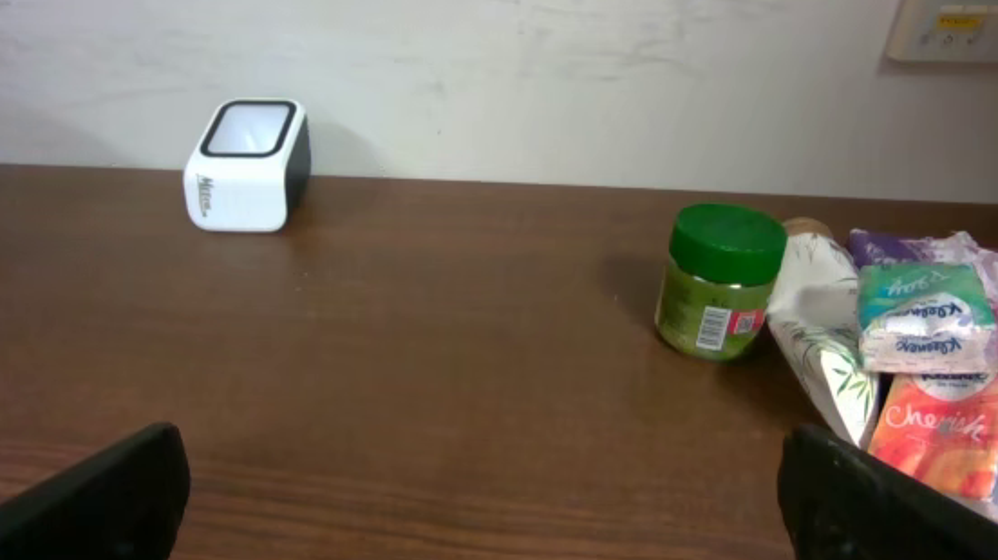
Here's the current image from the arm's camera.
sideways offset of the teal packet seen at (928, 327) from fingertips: Right: 216 mm
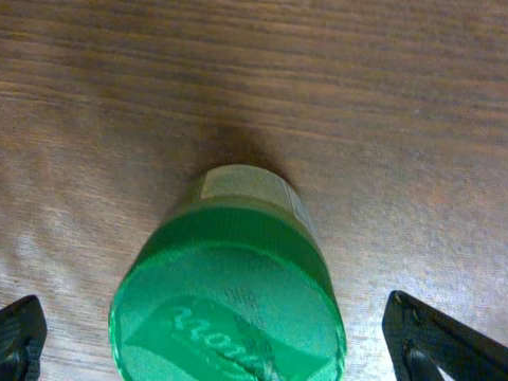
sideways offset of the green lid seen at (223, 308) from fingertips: Right: 3 mm
